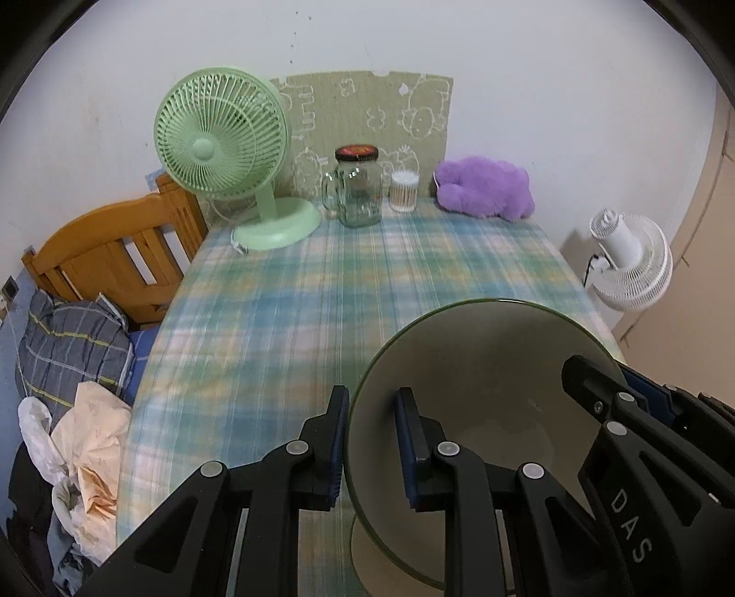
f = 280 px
Input: Roughly how much farther back than the surface at x=519, y=479 is the surface at x=214, y=436?
A: 18.9 cm
B: 34.7 cm
Output: A
Input: Distance from the surface at x=399, y=425 to the surface at x=452, y=466?
A: 3.3 cm
B: 4.7 cm
Output: A
Input: Please give distance of the surface at x=214, y=436 from the surface at x=540, y=357.
A: 30.2 cm
B: 60.2 cm
Output: A
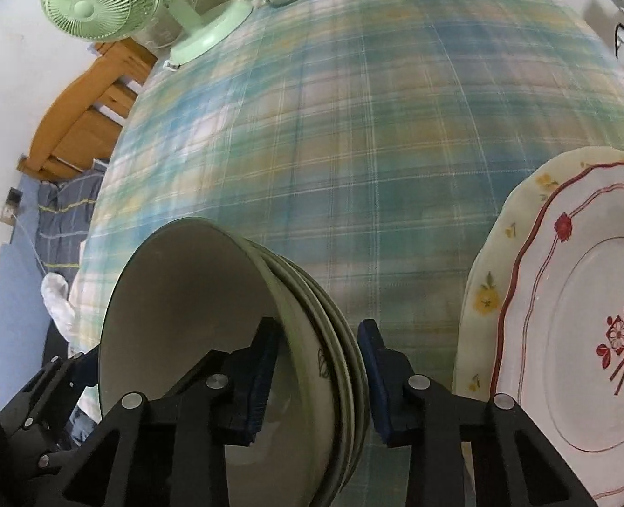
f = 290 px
Input: Roughly how much farther back than the surface at x=168, y=348 is the surface at x=332, y=26?
A: 22.1 cm
B: 11.7 cm
C: 41.7 cm
Output: B
Input: Distance from the surface at x=455, y=131 to the surface at x=392, y=26?
A: 7.2 cm
B: 15.4 cm
Output: B
Input: Please give distance of the surface at x=332, y=26 from the surface at x=347, y=429.
A: 57.5 cm
B: 34.8 cm
Output: B
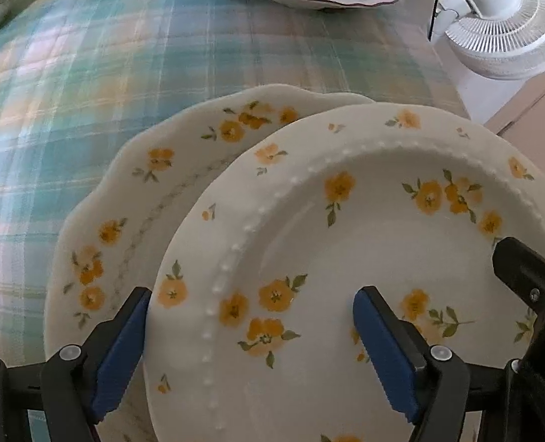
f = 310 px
Input: Roughly how much farther back than the surface at x=216, y=242 is the surface at x=106, y=47?
A: 6.5 cm
B: 12.4 cm
C: 23.6 cm
D: 44.9 cm
Output: A
Input: Distance from the surface at x=305, y=70 to the surface at x=405, y=123?
A: 2.1 cm
B: 1.0 cm
C: 8.9 cm
D: 4.3 cm
Output: C
Input: Please give distance of the surface at x=216, y=242 from the surface at x=106, y=47.
A: 17.7 cm
B: 25.5 cm
Output: A
